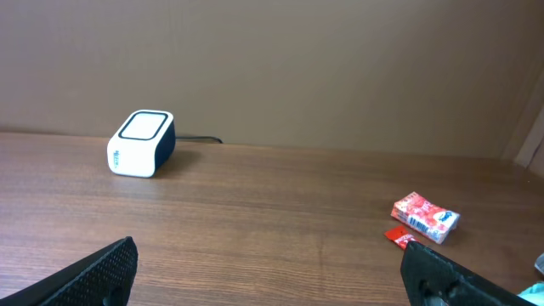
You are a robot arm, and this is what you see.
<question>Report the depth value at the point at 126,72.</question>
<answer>23.2 in</answer>
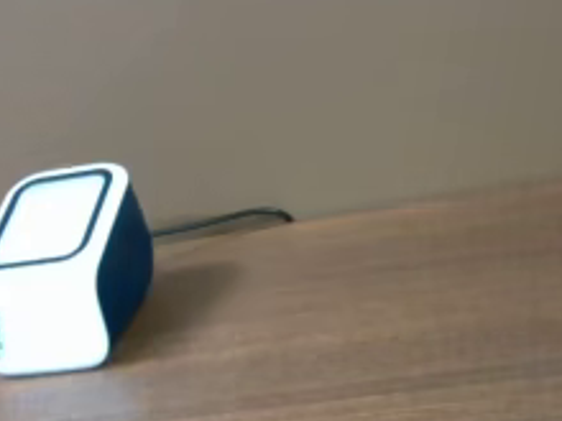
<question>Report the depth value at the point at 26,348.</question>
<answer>20.2 in</answer>
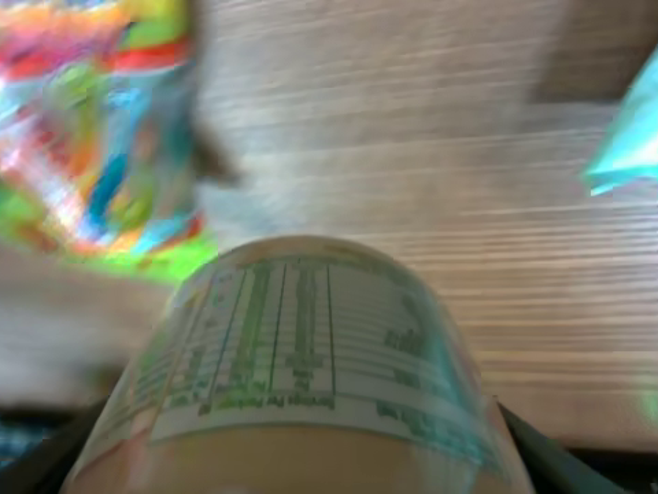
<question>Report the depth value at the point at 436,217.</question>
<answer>7.8 in</answer>
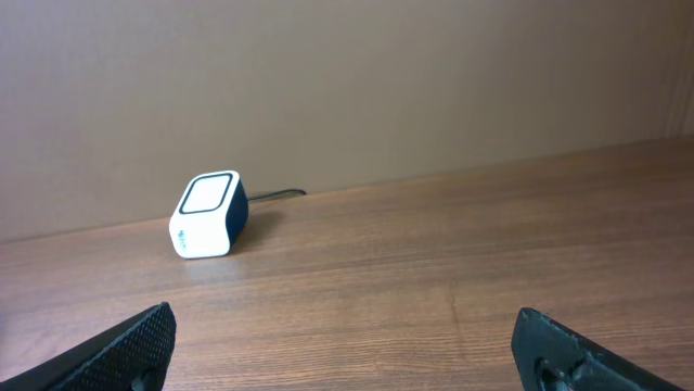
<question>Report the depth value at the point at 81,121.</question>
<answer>23.9 in</answer>
